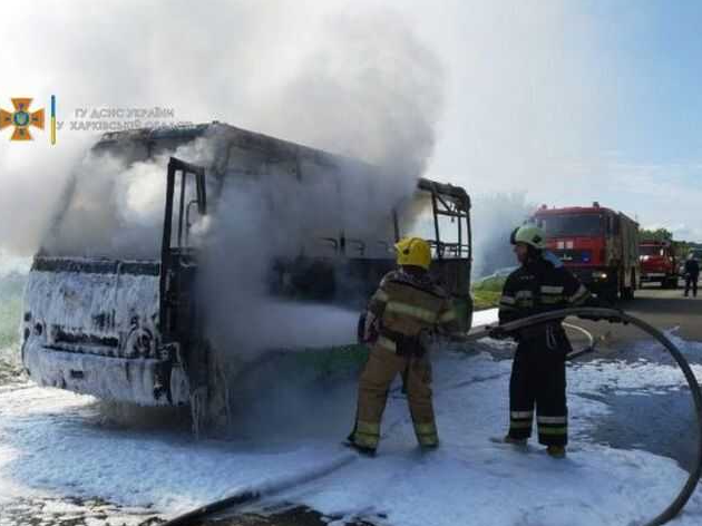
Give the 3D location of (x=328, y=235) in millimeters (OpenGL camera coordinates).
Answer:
(-211, 252, -6391)

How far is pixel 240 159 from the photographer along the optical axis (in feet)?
17.7

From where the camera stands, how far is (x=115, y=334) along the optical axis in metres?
4.96

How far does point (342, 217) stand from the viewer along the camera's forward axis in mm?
6696

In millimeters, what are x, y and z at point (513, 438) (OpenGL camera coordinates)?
(1229, -1331, -5250)

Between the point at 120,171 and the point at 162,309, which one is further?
the point at 120,171

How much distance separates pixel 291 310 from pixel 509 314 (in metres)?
1.75

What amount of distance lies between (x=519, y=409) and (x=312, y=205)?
2508 millimetres

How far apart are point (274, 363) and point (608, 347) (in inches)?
279

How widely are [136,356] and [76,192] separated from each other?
1.75 meters

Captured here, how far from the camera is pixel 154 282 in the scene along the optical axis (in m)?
4.87

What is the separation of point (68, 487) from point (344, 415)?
262cm

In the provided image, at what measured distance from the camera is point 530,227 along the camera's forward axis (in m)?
5.28

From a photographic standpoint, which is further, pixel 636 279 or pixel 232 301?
pixel 636 279

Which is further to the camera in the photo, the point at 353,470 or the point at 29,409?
the point at 29,409

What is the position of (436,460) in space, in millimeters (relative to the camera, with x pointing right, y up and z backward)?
(585, -1357, -4749)

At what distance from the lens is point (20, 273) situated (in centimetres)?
1183

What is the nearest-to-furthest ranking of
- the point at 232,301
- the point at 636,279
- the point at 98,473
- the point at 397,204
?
1. the point at 98,473
2. the point at 232,301
3. the point at 397,204
4. the point at 636,279

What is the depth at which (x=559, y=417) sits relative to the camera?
497 cm

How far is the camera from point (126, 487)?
4.11 metres

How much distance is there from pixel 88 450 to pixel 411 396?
2.26 meters

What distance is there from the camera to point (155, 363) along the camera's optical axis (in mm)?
4805

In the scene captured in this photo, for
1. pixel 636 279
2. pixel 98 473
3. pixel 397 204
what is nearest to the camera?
pixel 98 473
